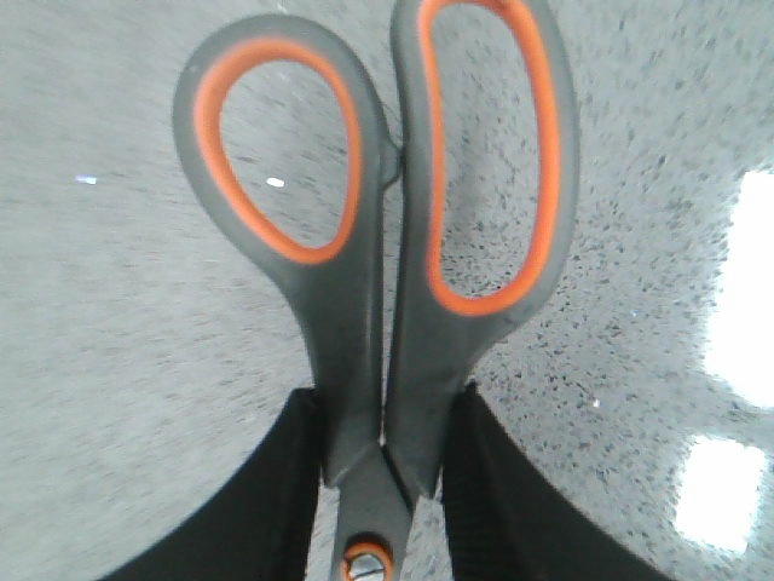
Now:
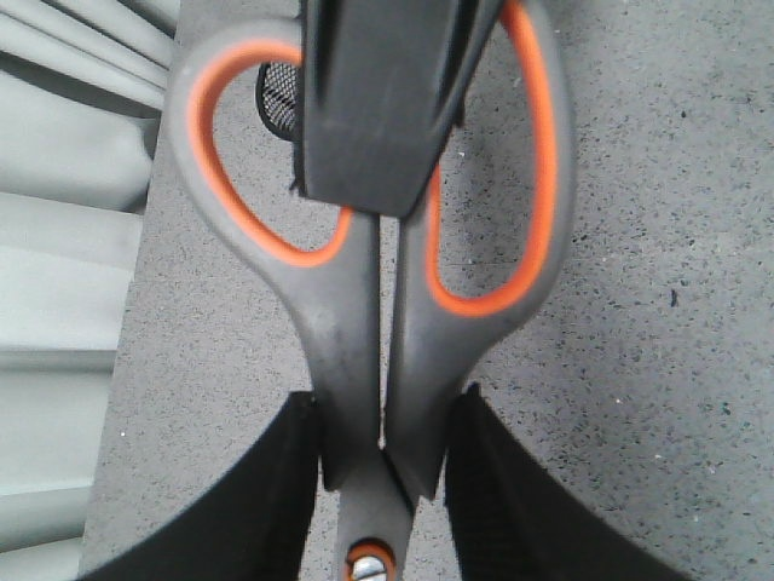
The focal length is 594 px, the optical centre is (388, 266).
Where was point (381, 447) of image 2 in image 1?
moved
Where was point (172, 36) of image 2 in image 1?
out of view
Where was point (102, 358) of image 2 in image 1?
out of view
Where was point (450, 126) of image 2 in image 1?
moved
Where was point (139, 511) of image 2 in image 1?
[45, 45]
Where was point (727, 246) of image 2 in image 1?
out of view
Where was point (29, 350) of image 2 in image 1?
out of view
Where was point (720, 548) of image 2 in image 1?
out of view
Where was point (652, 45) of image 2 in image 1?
out of view
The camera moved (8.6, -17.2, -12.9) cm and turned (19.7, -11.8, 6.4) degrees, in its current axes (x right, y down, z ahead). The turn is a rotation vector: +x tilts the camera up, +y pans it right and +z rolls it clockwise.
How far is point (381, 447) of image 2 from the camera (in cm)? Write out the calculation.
Same point in image 1: it moved, so can't triangulate
Estimated depth ~ 11.1 cm
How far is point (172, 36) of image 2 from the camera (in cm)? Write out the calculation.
Same point in image 1: out of view, so can't triangulate
Estimated depth ~ 60.7 cm
